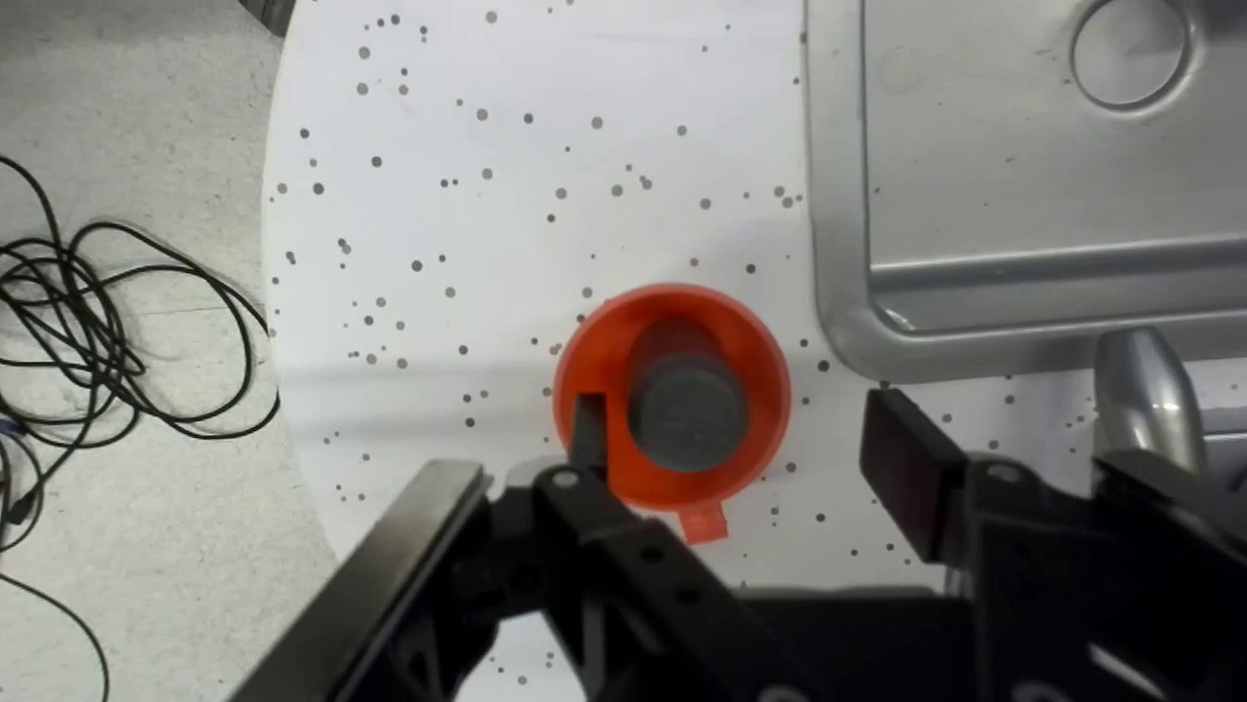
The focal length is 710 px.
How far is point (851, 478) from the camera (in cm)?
22.2
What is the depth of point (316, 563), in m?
0.882
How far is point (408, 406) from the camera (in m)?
0.223
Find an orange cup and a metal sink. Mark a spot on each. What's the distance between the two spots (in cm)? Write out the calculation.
Orange cup: at (770, 389), depth ≈ 17.5 cm
Metal sink: at (837, 245), depth ≈ 20.2 cm
Difference across the image ≈ 4.6 cm
Depth difference = 20.2 - 17.5 = 2.7 cm
Distance = √(difference across the image² + depth difference²) = √(4.6² + 2.7²) = 5.3 cm
